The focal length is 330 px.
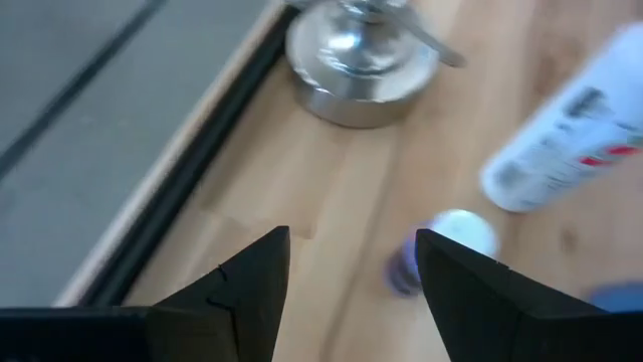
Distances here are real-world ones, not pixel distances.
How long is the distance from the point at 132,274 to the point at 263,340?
182mm

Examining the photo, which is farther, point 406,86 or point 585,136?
point 406,86

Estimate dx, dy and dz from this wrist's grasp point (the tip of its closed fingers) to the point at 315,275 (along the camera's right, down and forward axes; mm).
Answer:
(-16, 45, 119)

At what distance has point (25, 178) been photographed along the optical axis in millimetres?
1150

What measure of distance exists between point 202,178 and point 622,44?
25.9 cm

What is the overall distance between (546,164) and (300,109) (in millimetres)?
186

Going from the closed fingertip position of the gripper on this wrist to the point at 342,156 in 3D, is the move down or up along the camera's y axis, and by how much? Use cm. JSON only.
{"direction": "up", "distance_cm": 4.2}

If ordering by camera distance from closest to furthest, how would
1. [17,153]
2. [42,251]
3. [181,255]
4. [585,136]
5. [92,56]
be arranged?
[585,136], [181,255], [42,251], [17,153], [92,56]

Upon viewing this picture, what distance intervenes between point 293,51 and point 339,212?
0.444ft

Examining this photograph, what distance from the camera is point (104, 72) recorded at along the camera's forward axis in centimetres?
134.3

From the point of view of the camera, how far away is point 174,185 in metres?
0.23

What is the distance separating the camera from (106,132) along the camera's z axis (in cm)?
123.2

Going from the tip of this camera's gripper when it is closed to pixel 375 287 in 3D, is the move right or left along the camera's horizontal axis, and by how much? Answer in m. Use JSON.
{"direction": "right", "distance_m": 0.025}

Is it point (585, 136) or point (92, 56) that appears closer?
point (585, 136)

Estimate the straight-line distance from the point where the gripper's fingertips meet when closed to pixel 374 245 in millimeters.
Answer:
134

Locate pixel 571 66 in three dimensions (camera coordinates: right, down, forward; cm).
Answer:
(24.0, -11.4, 31.3)

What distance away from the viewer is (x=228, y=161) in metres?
0.26

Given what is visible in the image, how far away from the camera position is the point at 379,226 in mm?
244

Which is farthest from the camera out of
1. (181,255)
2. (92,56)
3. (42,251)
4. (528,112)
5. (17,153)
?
(92,56)

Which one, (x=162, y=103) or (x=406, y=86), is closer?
(x=406, y=86)

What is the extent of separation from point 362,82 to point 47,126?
1.48 metres

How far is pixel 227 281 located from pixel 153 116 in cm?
139.2

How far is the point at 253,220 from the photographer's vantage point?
0.796 ft

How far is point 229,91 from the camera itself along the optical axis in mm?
268

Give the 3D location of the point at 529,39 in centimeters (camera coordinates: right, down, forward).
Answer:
(20.8, -14.6, 32.6)

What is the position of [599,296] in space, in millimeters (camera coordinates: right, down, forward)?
(190, 77, 222)

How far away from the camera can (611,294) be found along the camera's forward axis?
218 mm
